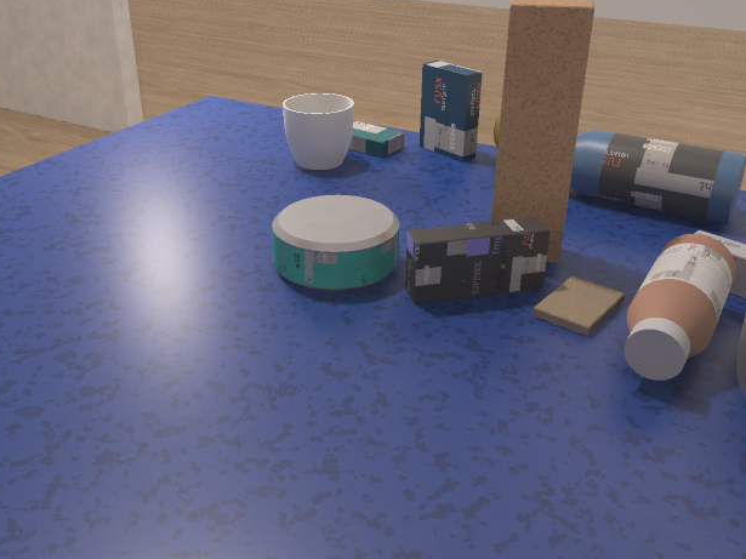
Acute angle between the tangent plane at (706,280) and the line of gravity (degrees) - 59°
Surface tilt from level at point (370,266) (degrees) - 90°
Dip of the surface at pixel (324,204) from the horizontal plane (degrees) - 0°
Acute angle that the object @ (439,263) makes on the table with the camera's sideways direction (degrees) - 14°
